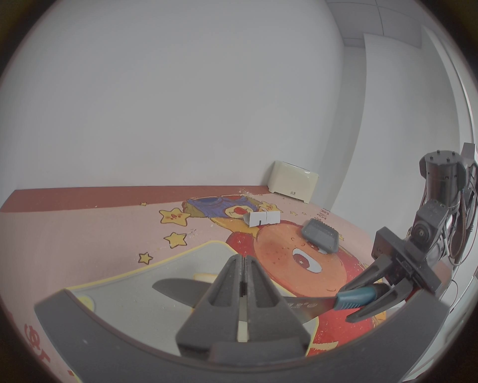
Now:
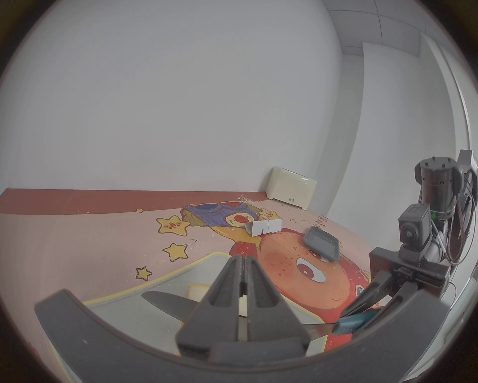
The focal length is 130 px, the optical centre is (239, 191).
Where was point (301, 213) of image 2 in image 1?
[302, 206]
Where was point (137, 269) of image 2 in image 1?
[140, 254]
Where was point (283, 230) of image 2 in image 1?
[282, 221]
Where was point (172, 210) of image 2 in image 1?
[174, 203]
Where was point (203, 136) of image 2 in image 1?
[202, 132]
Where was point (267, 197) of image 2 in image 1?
[268, 191]
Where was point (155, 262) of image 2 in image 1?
[156, 248]
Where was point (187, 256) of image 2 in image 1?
[185, 244]
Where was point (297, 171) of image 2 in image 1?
[299, 164]
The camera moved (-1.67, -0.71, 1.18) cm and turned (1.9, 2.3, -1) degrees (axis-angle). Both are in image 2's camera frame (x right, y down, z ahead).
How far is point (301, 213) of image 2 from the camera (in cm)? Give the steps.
Match in image 1: (302, 206)
Lens distortion: small
With the camera's turn undone = (302, 206) rotated by (-1.9, -2.3, 1) degrees = (296, 211)
Disparity in x = 296 - 301 = -5 px, too small to triangulate
Estimated depth ≈ 55.0 cm
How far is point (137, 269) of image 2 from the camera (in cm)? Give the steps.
Match in image 1: (140, 254)
Lens distortion: too large to triangulate
Estimated depth ≈ 11.5 cm
